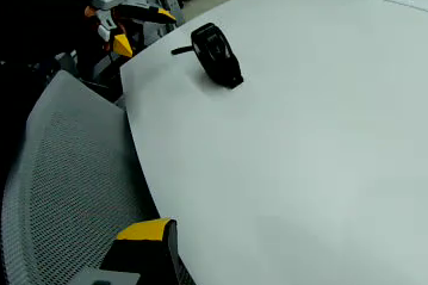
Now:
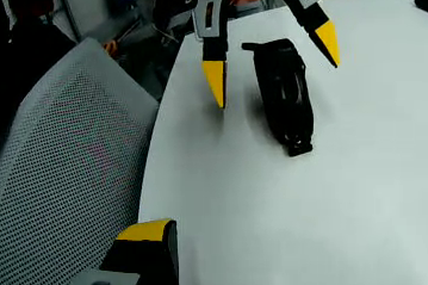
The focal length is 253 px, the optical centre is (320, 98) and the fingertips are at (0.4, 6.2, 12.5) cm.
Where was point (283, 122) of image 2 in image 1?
[221, 75]
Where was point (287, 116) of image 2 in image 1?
[224, 62]
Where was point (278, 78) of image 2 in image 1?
[211, 39]
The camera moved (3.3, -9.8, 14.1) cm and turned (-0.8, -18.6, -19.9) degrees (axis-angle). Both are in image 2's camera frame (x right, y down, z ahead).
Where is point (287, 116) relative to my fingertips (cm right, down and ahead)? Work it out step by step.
In image 1: (224, 62)
Lens distortion: small
With the camera's turn undone = (224, 62) rotated by (0.8, 18.6, 19.9) degrees = (326, 45)
Shift in y = 45 − 116 = -71 px
Pixels from centre = 45 − 98 = -53 px
Depth = (focal length × move down − pixels from centre × move ahead) ÷ shift = (253 × (-9.8) − (-53) × 14.1) ÷ (-71) = (-2479.4 − (-747.3)) ÷ (-71) = -1732.1 ÷ (-71) = 24.4 cm
Right of the camera = (x − centre x) × depth ÷ focal length = (287 − 320) × 24.4 ÷ 253 = -3.2 cm
Down from the camera = (y − centre y) × depth ÷ focal length = (116 − 98) × 24.4 ÷ 253 = 1.7 cm
Offset = (right, down, depth) − fingertips = (-3.2, 1.7, 24.4) − (0.4, 6.2, 12.5) = (-3.6, -4.5, 11.9) cm
Between the fingers? no
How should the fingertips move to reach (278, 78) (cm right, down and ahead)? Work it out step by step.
In image 1: (211, 39)
Lens distortion: too large to triangulate
Estimated depth ≈ 23.7 cm
Right of the camera = (x − centre x) × depth ÷ focal length = (278 − 320) × 23.7 ÷ 253 = -3.9 cm
Down from the camera = (y − centre y) × depth ÷ focal length = (78 − 98) × 23.7 ÷ 253 = -1.9 cm
Offset = (right, down, depth) − fingertips = (-3.9, -1.9, 23.7) − (0.4, 6.2, 12.5) = (-4.3, -8.1, 11.2) cm
Between the fingers? no
